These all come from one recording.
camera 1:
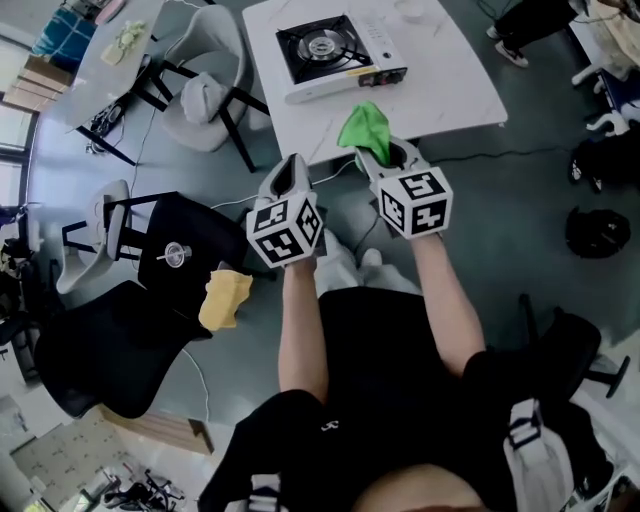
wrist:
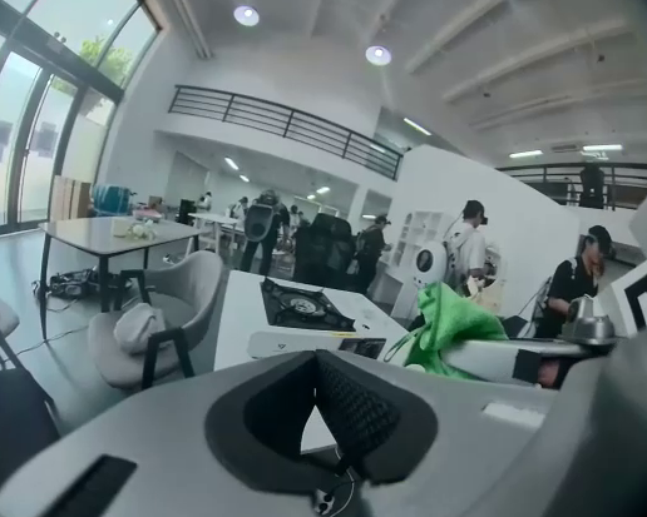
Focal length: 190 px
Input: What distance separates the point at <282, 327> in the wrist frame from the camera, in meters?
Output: approximately 0.36 m
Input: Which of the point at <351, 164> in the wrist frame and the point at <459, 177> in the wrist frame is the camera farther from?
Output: the point at <351, 164> in the wrist frame
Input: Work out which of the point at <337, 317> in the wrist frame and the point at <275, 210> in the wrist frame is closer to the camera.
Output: the point at <337, 317> in the wrist frame
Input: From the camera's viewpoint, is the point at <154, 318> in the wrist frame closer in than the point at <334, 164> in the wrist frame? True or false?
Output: true
